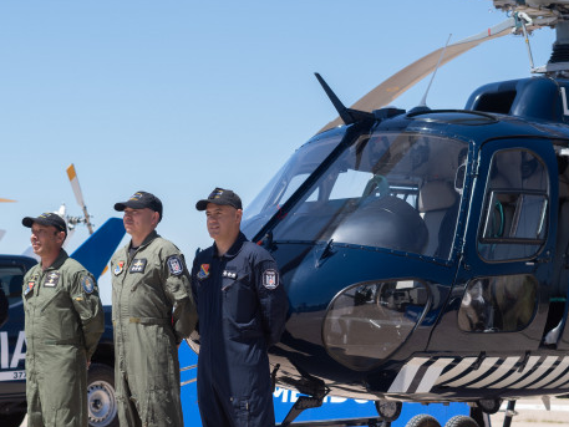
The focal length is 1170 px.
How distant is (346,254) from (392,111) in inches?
48.8

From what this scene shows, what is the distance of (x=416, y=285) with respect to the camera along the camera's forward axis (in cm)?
651

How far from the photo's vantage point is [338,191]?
22.6ft

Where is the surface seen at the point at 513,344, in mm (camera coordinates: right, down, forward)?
(1362, 780, 6998)

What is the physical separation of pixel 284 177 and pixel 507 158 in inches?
53.3

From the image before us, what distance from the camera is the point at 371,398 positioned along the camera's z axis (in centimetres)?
685

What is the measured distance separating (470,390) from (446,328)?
66cm

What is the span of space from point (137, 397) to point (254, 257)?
1.03 metres

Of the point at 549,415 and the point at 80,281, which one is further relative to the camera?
the point at 549,415

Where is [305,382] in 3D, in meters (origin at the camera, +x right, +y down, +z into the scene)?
(0.12, 0.98, 6.70)

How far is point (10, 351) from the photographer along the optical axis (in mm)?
11339

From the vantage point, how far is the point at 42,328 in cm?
681

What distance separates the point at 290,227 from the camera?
266 inches

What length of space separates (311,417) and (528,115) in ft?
12.2

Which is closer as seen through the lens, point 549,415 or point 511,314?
point 511,314

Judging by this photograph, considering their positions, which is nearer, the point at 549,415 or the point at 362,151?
the point at 362,151

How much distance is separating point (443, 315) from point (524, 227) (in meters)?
0.90

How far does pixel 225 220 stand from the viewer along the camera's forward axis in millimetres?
6227

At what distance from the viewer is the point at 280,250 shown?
6624mm

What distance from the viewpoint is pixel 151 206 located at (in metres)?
6.66

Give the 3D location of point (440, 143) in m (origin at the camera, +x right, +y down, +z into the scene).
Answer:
(0.92, -0.41, 6.97)
